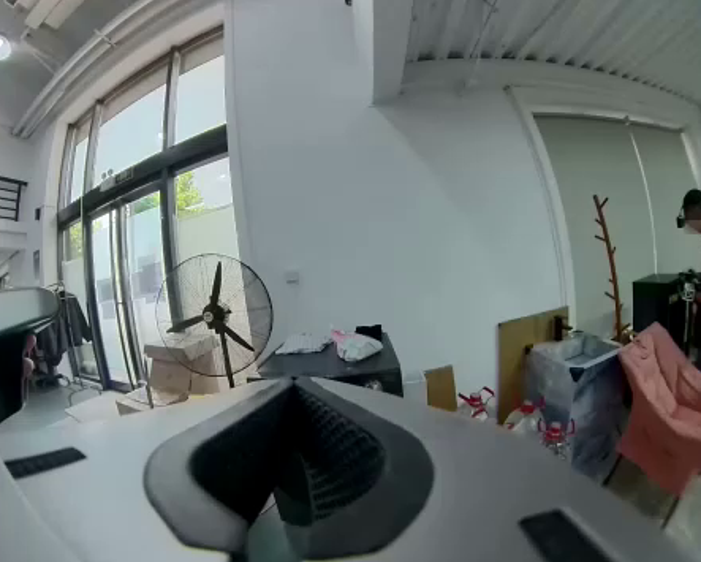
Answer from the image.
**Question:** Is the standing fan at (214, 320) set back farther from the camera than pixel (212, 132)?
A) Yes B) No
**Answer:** B

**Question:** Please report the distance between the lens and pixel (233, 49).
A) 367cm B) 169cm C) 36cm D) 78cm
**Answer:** B

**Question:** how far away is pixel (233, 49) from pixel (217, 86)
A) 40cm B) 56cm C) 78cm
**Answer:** B

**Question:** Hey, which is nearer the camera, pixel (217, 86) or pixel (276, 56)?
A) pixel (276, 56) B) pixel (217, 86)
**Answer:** A

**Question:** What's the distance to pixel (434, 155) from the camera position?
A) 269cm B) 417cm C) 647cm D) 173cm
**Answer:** D

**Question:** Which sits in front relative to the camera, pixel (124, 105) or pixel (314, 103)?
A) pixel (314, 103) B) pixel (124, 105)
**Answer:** A

